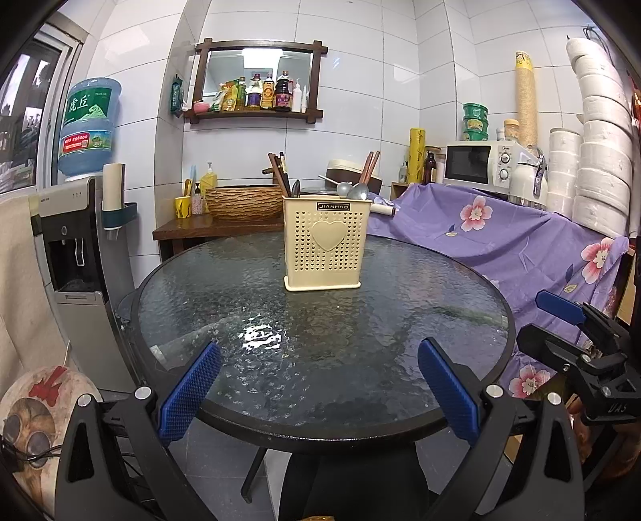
toward the purple flowered cloth at <501, 249>, the camera-relative depth direction for the cream perforated utensil holder at <327, 243>: farther
To reach the cream perforated utensil holder at <327, 243>, the purple flowered cloth at <501, 249> would have to move horizontally in the image, toward the left.
For the microwave at <477, 164> to get to the cream perforated utensil holder at <327, 243>, it must be dragged across the image to the left.
Pushing the cream perforated utensil holder at <327, 243> to the microwave at <477, 164> moves it, in depth from the camera, farther
The way the microwave at <477, 164> must go, vertically in the frame, to land at the purple flowered cloth at <501, 249> is down.
